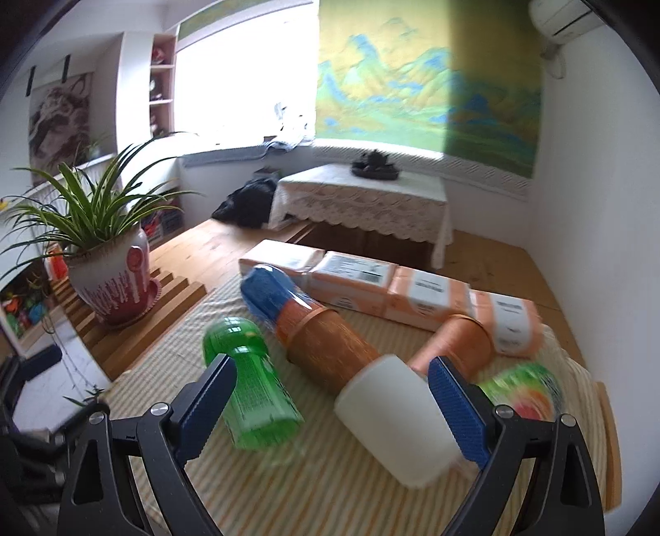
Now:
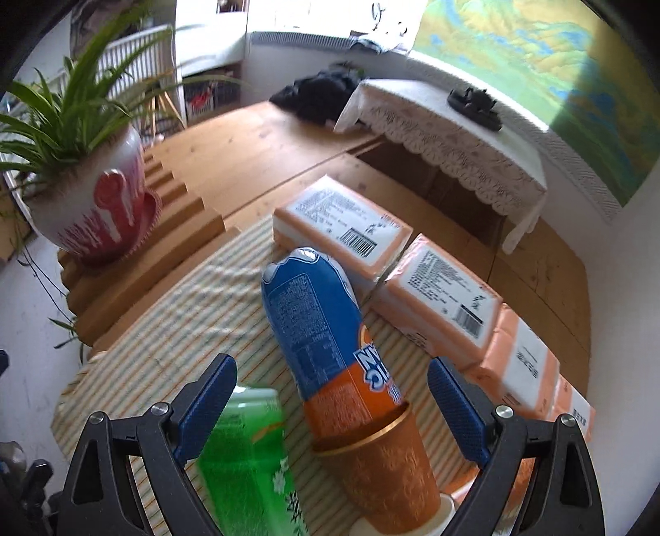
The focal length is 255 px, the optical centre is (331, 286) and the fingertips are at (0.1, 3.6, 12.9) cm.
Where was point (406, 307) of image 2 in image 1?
[327, 283]
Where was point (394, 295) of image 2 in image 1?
[318, 279]
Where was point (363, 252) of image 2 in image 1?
[293, 264]
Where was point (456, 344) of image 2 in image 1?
[366, 290]
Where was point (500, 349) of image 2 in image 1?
[400, 284]
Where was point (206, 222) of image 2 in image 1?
[194, 290]
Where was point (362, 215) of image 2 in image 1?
[290, 251]
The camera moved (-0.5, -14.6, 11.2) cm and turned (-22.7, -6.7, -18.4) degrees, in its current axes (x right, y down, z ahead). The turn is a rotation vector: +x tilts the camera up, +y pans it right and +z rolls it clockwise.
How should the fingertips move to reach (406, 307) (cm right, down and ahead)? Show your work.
Match in image 1: (327, 283)
Lens distortion: small
With the camera's turn undone = (327, 283) rotated by (22.7, 6.7, 18.4) degrees = (376, 181)
Shift in y = 181 - 307 = -126 px
Pixels from centre = 181 - 286 = -105 px
Depth = (focal length * move down - pixels from centre * move ahead) / shift = (255 * (-14.6) - (-105) * 11.2) / (-126) = (-3723 - (-1176)) / (-126) = -2547 / (-126) = 20.2 cm
Right of the camera ~ 6.1 cm
Down from the camera ~ 1.8 cm
Offset = (right, down, depth) - fingertips = (6.1, 1.8, 20.2) - (0.1, 3.6, 12.9) = (6.0, -1.8, 7.3) cm
Between the fingers? no
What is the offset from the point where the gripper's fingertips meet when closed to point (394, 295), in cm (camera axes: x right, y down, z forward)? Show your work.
Match in image 1: (318, 279)
Lens distortion: small
With the camera's turn undone = (318, 279) rotated by (22.7, 6.7, 18.4) degrees = (369, 173)
Shift in y = 173 - 295 = -122 px
Pixels from centre = 173 - 286 = -113 px
Depth = (focal length * move down - pixels from centre * move ahead) / shift = (255 * (-14.6) - (-113) * 11.2) / (-122) = (-3723 - (-1265.6)) / (-122) = -2457.4 / (-122) = 20.1 cm
Right of the camera = (x - centre x) * depth / focal length = (394 - 331) * 20.1 / 255 = 5.0 cm
Down from the camera = (y - centre y) * depth / focal length = (295 - 286) * 20.1 / 255 = 0.7 cm
Offset = (right, down, depth) - fingertips = (5.0, 0.7, 20.1) - (0.1, 3.6, 12.9) = (4.9, -2.9, 7.2) cm
Between the fingers? no
